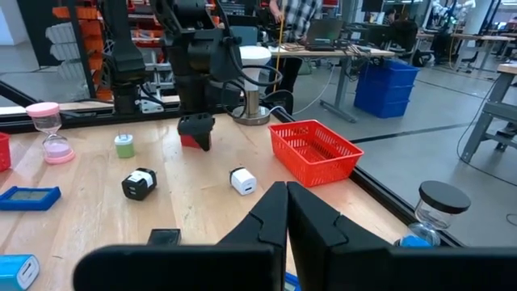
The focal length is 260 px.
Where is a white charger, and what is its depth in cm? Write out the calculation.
Pixel: (243, 181)
Edges: (232, 170), (253, 191)
Span in the image = sqrt((253 - 232)**2 + (191 - 170)**2) = 30 px
True span ~ 4.6 cm
Distance from the camera = focal length * true span / span in the image = 260 * 4.6 / 30 = 39.9 cm
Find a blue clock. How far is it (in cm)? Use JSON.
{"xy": [22, 199], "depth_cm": 35.4}
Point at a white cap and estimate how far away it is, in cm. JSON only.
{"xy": [124, 138], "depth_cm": 48.1}
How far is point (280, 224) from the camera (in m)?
0.068
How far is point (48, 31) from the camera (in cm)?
208.5
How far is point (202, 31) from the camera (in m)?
0.392
